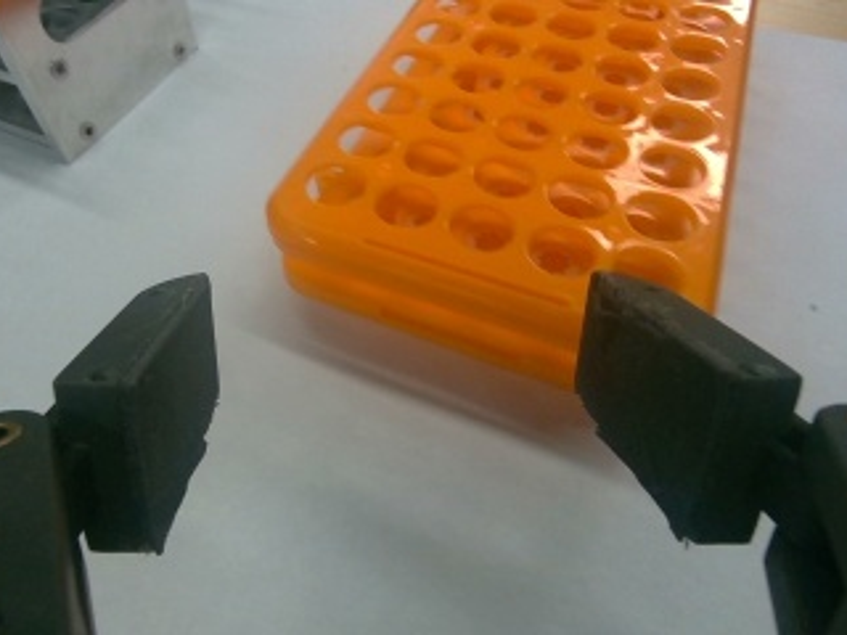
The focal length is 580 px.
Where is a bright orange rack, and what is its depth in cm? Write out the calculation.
Location: (514, 165)
Edge pixels: (310, 148), (730, 202)
Size in pixels = √((730 − 310)² + (202 − 148)²) = 423 px
Real size ≈ 12.4 cm
Depth = focal length × real size ÷ size in pixels = 580 × 12.4 ÷ 423 = 17.0 cm
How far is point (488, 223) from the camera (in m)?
0.16
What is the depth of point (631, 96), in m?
0.19
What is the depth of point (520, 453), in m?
0.17
